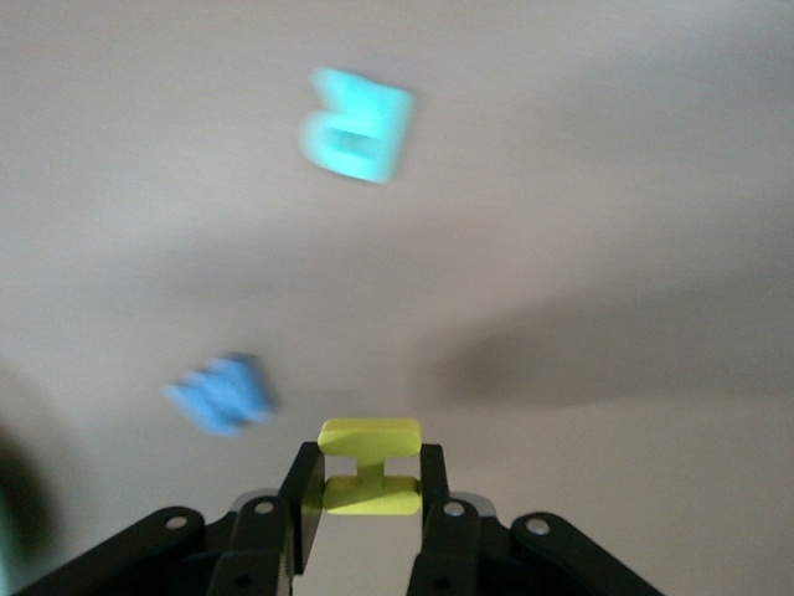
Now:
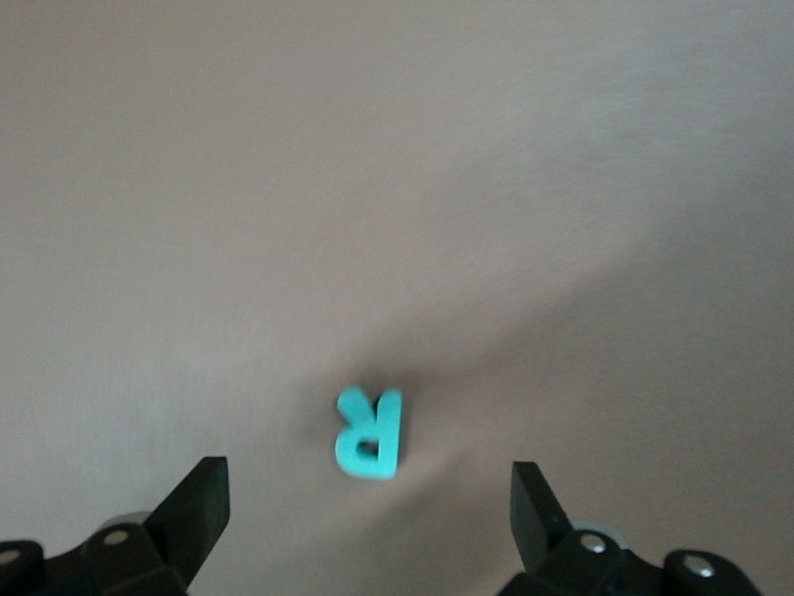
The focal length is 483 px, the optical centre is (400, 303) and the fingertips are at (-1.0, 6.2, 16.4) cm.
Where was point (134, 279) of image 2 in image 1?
out of view
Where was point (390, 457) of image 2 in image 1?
[376, 158]
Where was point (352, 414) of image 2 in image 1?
[347, 100]
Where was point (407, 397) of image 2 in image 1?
[419, 99]
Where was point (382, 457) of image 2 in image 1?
[368, 156]
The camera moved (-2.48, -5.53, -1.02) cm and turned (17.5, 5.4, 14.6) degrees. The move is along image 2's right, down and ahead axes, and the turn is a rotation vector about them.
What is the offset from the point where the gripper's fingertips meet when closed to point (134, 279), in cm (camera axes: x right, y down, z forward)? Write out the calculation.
Match in image 1: out of view, so can't triangulate
Depth ≈ 20.1 cm
Right of the camera = (x - centre x) × depth / focal length = (134 - 400) × 20.1 / 483 = -11.1 cm
Down from the camera = (y - centre y) × depth / focal length = (279 - 303) × 20.1 / 483 = -1.0 cm
From the fingertips = (right, down, depth) - fingertips = (-11.1, -1.0, 20.1) - (-1.0, 6.2, 16.4) = (-10.1, -7.2, 3.7) cm
If I closed now, would that point be between the fingertips? no
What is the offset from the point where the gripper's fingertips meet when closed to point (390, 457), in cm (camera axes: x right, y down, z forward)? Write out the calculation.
Match in image 1: (376, 158)
Lens distortion: small
With the camera's turn undone = (376, 158) rotated by (-17.5, -5.4, -14.6) degrees = (316, 323)
Parallax in y = 323 - 457 = -134 px
Pixels from centre = 323 - 303 = 20 px
Depth = (focal length × move down - pixels from centre × move ahead) / parallax = (483 × (-5.53) - 20 × (-1.02)) / (-134) = (-2670.99 - (-20.4)) / (-134) = -2650.59 / (-134) = 19.8 cm
Right of the camera = (x - centre x) × depth / focal length = (390 - 400) × 19.8 / 483 = -0.4 cm
Down from the camera = (y - centre y) × depth / focal length = (457 - 303) × 19.8 / 483 = 6.3 cm
From the fingertips = (right, down, depth) - fingertips = (-0.4, 6.3, 19.8) - (-1.0, 6.2, 16.4) = (0.6, 0.1, 3.4) cm
If I closed now, would that point be between the fingertips? no
